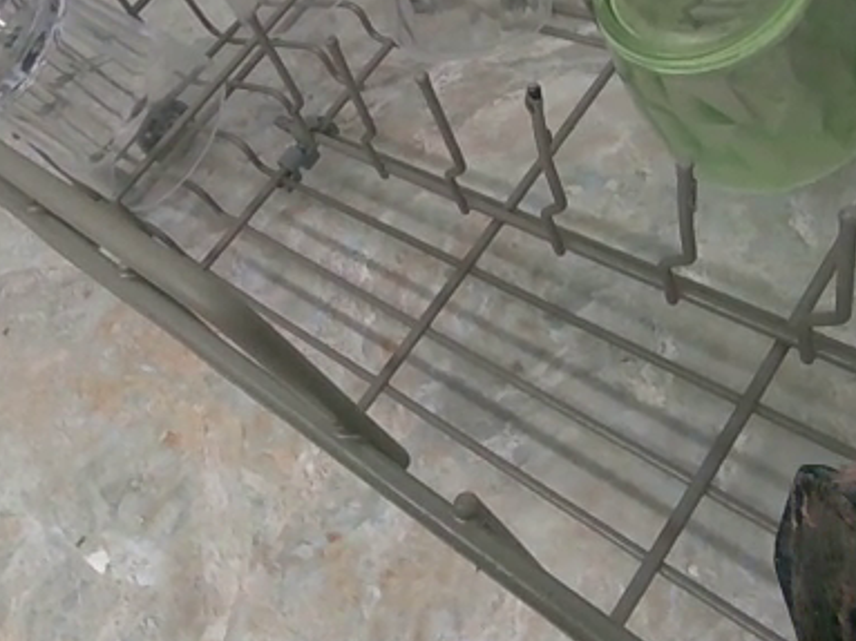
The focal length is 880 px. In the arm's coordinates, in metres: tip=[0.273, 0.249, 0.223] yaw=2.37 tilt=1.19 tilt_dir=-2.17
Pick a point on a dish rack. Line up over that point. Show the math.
Dish rack: at (577, 354)
Spot straight below the gripper: below the image
Error right in the image ≈ 0.002 m
Error up in the image ≈ 0.133 m
Image right, in the arm's axes = (cos(yaw), sin(yaw)) = (cos(2.37), sin(2.37)) = (-0.717, 0.697)
Image up, in the arm's axes = (-sin(yaw), cos(yaw)) = (-0.697, -0.717)
Move = error right × image right + error up × image up = 0.002 × (-0.717, 0.697) + 0.133 × (-0.697, -0.717) = (-0.094, -0.094) m
Goal = tip + move = (0.273, 0.249) + (-0.094, -0.094) = (0.179, 0.155) m
Distance to move = √((-0.094)² + (-0.094)²) = 0.133 m
Already lined up (within 0.02 m)? 0.133 ≥ 0.02, so no
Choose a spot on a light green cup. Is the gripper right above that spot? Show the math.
Light green cup: at (752, 45)
Spot straight below the gripper: below the image
Error right in the image ≈ 0.077 m
Error up in the image ≈ 0.150 m
Image right, in the arm's axes = (cos(yaw), sin(yaw)) = (cos(2.37), sin(2.37)) = (-0.717, 0.697)
Image up, in the arm's axes = (-sin(yaw), cos(yaw)) = (-0.697, -0.717)
Move = error right × image right + error up × image up = 0.077 × (-0.717, 0.697) + 0.150 × (-0.697, -0.717) = (-0.160, -0.054) m
Goal = tip + move = (0.273, 0.249) + (-0.160, -0.054) = (0.113, 0.195) m
Distance to move = √((-0.160)² + (-0.054)²) = 0.169 m
Lined up (within 0.02 m)? 0.169 ≥ 0.02, so no
